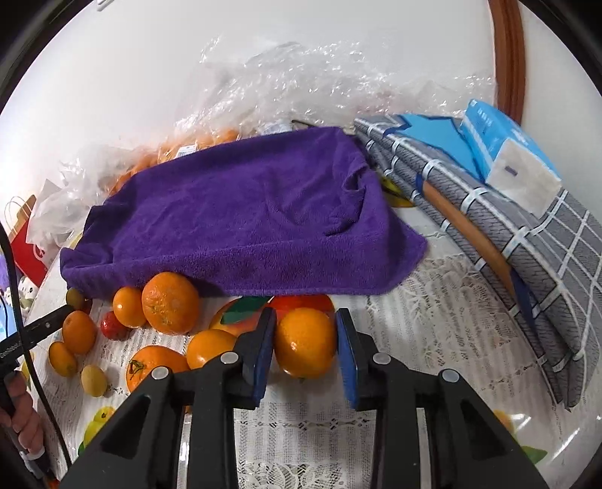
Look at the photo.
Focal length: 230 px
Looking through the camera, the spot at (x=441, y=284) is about 13.6 cm away.
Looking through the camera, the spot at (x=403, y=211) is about 19.0 cm away.
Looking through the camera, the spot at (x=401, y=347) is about 11.5 cm away.
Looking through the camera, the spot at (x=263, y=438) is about 9.1 cm away.
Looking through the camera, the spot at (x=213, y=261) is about 13.4 cm away.
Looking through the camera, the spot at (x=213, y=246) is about 18.6 cm away.
